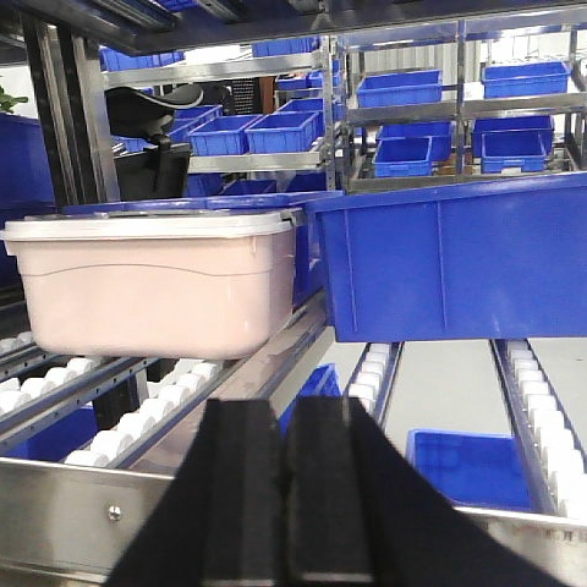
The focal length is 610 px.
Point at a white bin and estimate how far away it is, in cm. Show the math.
Position in the image: (155, 287)
Opposite edges: (24, 288), (292, 284)
Span in pixels = √((292 - 24)² + (288 - 284)²) = 268 px
Real span ≈ 29.6 cm
Depth = focal length × real span / span in pixels = 610 × 29.6 / 268 = 67.4 cm
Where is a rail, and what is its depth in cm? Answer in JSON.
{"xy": [33, 502], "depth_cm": 38.2}
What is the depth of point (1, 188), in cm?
106.3
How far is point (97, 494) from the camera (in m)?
0.364
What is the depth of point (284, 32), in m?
1.010
